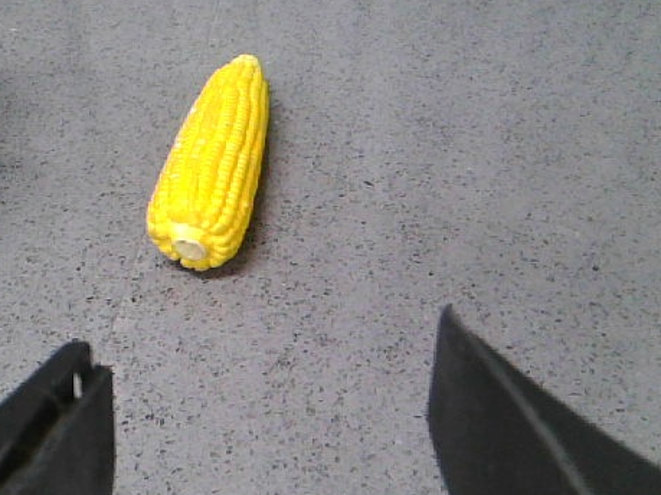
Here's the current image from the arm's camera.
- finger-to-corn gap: 9.1 inches.
